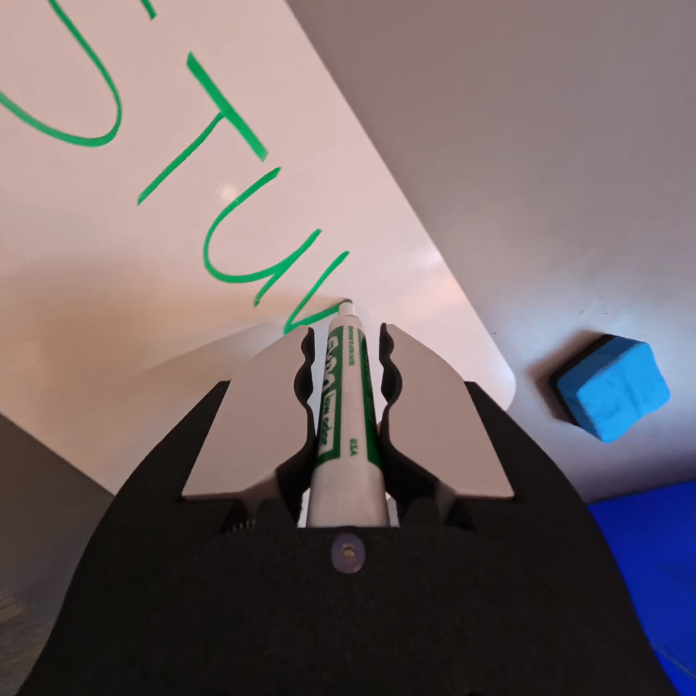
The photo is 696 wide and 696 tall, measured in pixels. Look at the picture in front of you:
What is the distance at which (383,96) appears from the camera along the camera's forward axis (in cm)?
13.9

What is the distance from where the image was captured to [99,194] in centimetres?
13.3

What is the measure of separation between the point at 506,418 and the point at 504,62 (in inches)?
6.78

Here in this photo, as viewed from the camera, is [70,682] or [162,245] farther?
[162,245]

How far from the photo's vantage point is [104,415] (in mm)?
158

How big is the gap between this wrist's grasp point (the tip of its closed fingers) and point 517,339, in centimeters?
11.1

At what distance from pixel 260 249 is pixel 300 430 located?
10.6 centimetres

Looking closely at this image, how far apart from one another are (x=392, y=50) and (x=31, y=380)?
238mm

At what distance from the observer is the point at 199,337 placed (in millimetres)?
155

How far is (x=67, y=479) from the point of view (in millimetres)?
165

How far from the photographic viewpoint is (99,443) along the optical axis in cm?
16.2

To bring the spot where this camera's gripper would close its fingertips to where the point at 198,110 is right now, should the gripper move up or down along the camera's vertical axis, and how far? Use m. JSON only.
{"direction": "up", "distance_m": 0.098}

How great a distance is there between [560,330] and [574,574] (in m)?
0.17

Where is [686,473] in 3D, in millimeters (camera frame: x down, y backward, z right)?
(99, -230, 267)

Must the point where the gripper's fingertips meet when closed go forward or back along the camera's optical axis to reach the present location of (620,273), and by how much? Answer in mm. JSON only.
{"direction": "forward", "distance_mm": 34}

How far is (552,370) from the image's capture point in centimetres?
19.0

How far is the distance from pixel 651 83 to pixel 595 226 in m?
0.07

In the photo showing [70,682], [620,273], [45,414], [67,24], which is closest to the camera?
[70,682]

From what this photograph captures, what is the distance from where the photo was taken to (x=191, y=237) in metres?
0.14

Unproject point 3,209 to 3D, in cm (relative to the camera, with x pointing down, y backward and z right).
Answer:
(-6.1, -13.0, -15.3)

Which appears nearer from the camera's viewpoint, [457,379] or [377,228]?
[457,379]

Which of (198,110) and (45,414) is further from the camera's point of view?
(45,414)

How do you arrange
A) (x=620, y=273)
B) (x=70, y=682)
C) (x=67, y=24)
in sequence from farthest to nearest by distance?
(x=620, y=273)
(x=67, y=24)
(x=70, y=682)

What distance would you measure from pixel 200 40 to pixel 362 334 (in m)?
0.14

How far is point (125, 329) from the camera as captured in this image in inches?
5.87

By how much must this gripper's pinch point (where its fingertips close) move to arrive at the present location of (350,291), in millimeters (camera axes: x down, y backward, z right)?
(-23, -15, 2)

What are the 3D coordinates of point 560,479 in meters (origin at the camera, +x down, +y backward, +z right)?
(0.029, -0.065, 0.048)
